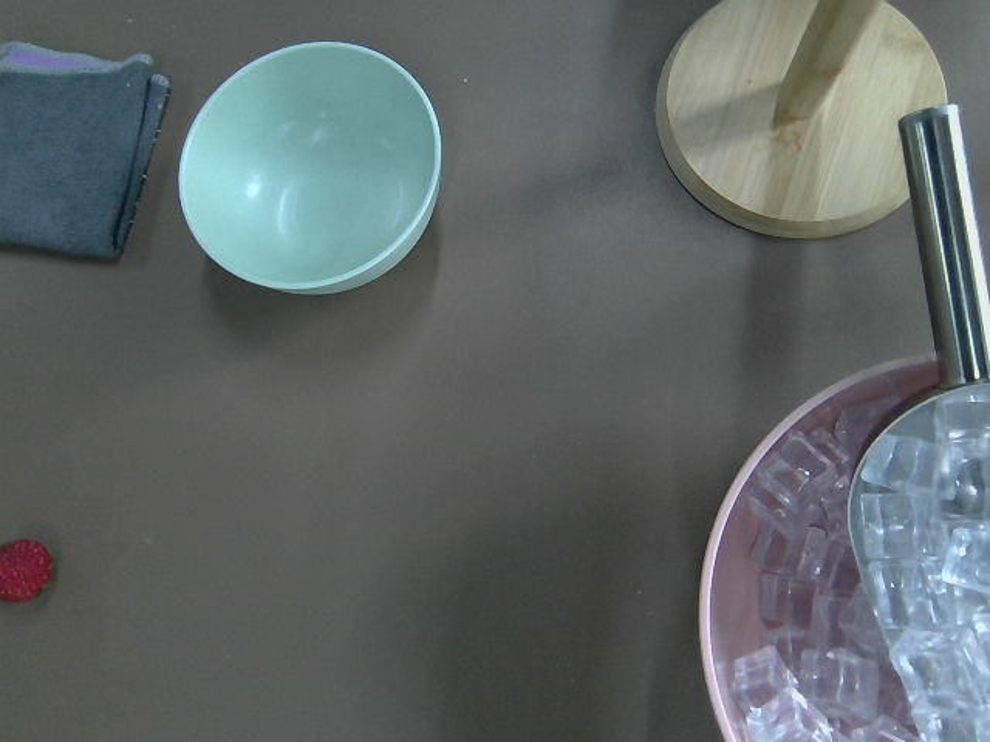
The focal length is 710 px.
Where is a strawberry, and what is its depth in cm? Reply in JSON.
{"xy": [25, 560], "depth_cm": 36.5}
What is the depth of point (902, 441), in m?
0.26
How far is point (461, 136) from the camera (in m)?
0.41
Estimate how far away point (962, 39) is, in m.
0.39
